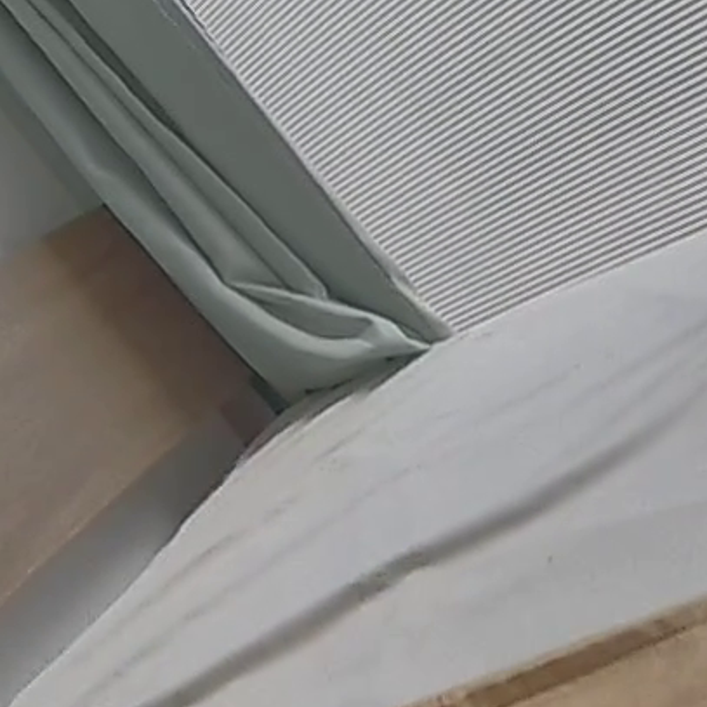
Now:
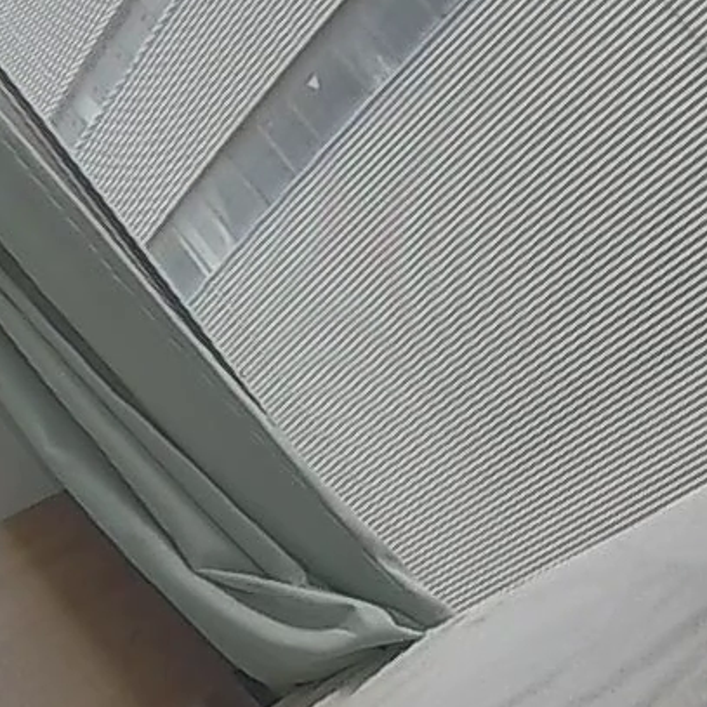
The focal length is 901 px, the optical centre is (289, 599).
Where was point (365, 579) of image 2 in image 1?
[379, 295]
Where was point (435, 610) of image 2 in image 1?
[440, 327]
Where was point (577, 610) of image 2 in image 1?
[580, 326]
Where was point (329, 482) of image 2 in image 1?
[349, 207]
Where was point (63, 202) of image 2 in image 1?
out of view
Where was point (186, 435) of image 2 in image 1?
[222, 159]
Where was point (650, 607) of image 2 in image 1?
[646, 324]
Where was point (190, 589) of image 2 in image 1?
[221, 300]
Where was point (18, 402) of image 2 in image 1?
[58, 124]
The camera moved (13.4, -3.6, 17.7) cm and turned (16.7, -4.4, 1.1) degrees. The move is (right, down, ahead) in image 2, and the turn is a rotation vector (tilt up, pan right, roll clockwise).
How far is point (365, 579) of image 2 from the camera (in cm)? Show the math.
Match in image 1: (379, 295)
Lens distortion: too large to triangulate
Depth by eye ≈ 119.6 cm
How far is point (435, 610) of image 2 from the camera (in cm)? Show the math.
Match in image 1: (440, 327)
Lens distortion: too large to triangulate
Depth by eye ≈ 118.2 cm
